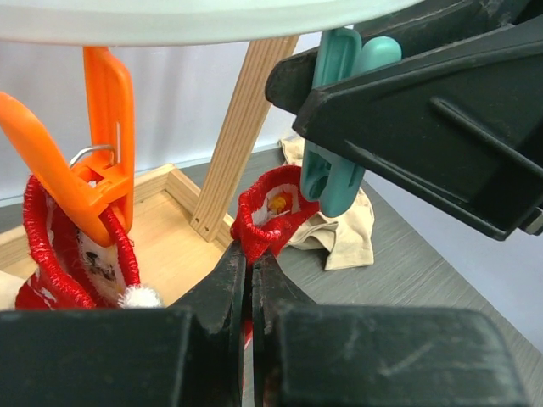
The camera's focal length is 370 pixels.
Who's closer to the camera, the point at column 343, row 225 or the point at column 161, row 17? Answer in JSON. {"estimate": "point at column 161, row 17"}
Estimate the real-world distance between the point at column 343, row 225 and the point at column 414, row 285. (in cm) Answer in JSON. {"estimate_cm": 18.5}
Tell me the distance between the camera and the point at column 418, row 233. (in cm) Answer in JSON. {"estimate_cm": 83.4}
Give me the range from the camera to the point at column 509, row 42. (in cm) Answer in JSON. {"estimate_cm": 9.6}
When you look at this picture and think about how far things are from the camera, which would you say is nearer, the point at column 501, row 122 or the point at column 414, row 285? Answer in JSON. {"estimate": "point at column 501, row 122"}
